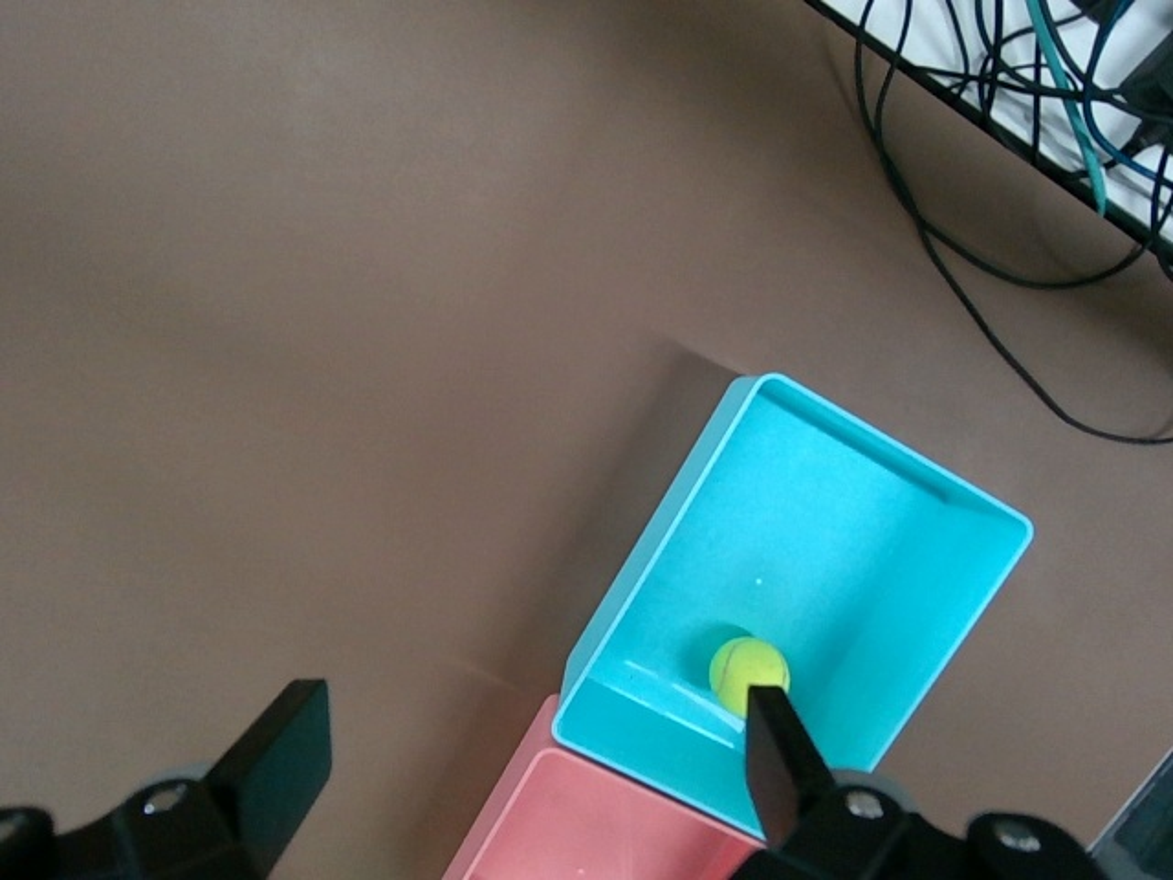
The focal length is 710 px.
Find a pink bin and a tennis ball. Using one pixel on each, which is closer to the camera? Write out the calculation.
Pink bin: at (559, 816), depth ≈ 65.8 cm
Tennis ball: at (746, 660), depth ≈ 58.3 cm
Compare the depths: 58.3 < 65.8
Closer to the camera: tennis ball
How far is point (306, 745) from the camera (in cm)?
13.8
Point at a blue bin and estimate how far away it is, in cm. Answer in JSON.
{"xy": [803, 532], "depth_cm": 61.5}
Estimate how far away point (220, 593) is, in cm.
60.6
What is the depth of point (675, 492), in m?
0.56
